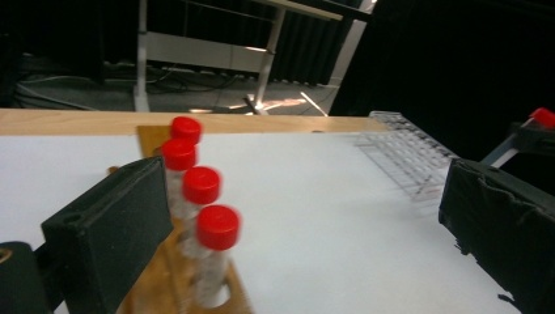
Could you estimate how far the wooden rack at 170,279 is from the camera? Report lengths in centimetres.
15.2 centimeters

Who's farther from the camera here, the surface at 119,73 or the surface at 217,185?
The surface at 119,73

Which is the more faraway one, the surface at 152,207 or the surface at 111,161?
The surface at 111,161

